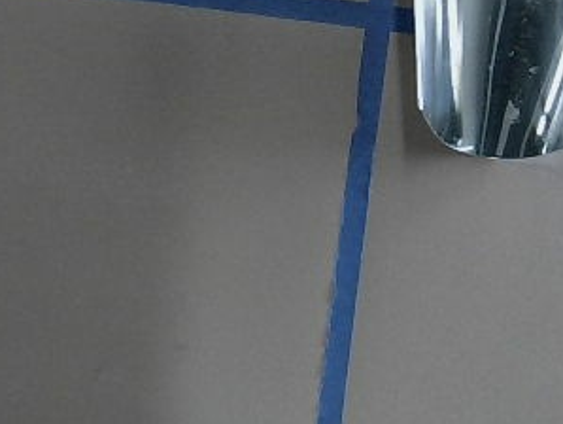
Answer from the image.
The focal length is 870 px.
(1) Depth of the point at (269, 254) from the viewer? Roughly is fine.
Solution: 35 centimetres
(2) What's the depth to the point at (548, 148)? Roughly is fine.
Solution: 33 centimetres
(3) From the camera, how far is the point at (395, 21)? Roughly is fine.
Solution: 34 centimetres
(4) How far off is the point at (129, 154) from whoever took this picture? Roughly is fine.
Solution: 35 centimetres
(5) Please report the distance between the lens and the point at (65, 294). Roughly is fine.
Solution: 35 centimetres
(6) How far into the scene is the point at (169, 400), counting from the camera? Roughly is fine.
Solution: 35 centimetres
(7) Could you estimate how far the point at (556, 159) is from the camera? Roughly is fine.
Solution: 35 centimetres
